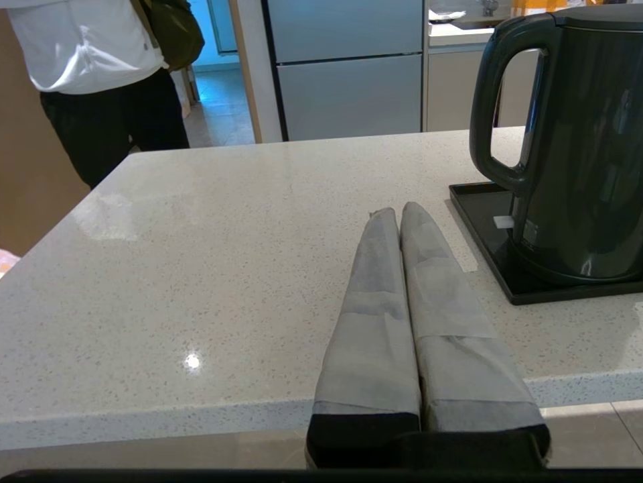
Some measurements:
How far from point x=534, y=34 is point x=236, y=134? (Unit: centimeters) Answer: 410
How far from point x=6, y=252 is point x=106, y=393? (Unit: centimeters) Answer: 202
How far from point x=387, y=64 is point x=86, y=35? (Unit: centimeters) Answer: 119
